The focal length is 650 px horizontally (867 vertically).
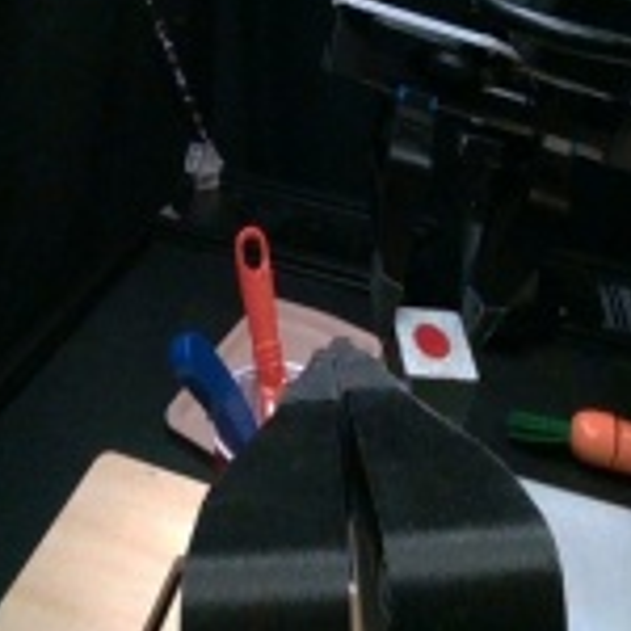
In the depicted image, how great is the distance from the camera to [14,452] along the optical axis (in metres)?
0.53

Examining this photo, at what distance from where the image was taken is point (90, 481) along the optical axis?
0.37 m

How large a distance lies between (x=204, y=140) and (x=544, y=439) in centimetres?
61.1

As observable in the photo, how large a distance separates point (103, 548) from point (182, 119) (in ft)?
2.20

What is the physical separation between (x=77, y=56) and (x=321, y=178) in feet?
1.44

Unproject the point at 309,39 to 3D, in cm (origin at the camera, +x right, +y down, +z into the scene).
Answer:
(-0.9, -30.9, 96.0)

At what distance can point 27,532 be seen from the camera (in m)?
0.48

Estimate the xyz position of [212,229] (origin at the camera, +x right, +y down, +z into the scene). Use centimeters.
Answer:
(-14.0, -8.8, 87.8)

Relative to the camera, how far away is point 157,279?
76.4 centimetres

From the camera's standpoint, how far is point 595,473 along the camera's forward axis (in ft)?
1.93

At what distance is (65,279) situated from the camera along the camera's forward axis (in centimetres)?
69.7

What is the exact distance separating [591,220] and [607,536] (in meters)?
0.48

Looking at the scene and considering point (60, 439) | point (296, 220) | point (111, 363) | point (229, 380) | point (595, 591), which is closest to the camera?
point (229, 380)

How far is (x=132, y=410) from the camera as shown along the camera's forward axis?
59.0cm

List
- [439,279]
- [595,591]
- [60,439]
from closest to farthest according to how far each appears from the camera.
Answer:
1. [595,591]
2. [60,439]
3. [439,279]

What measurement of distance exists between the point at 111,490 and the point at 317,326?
0.37 meters

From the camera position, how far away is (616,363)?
72.7 centimetres

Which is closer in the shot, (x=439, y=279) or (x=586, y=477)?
(x=586, y=477)

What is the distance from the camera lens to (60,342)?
2.133 ft

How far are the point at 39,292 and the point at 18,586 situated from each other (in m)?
0.38

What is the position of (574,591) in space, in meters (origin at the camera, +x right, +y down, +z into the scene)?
(0.192, 0.153, 0.487)

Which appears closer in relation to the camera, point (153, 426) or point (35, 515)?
point (35, 515)

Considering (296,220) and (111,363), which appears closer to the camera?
(111,363)
